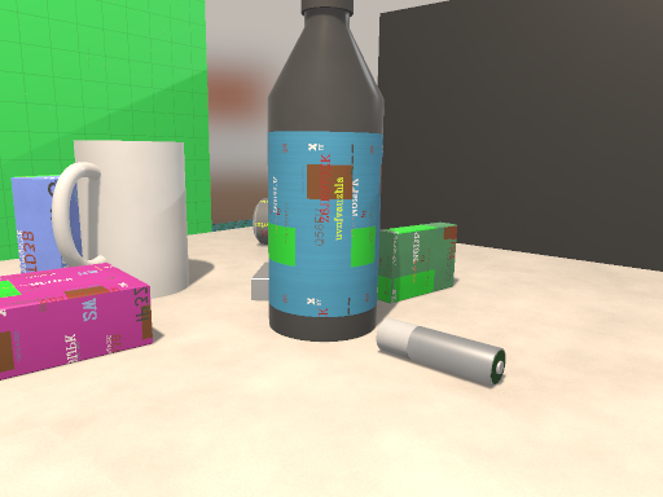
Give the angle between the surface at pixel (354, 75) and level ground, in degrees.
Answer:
~61 deg
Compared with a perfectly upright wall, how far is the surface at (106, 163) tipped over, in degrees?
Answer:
~0 deg
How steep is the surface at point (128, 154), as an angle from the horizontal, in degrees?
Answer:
~90 deg
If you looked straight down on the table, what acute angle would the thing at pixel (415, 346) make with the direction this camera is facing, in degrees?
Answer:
~50 deg
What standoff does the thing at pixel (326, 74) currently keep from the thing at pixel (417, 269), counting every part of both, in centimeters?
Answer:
~2.9 centimeters
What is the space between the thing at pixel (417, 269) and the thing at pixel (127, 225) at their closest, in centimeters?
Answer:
~14.7 centimeters
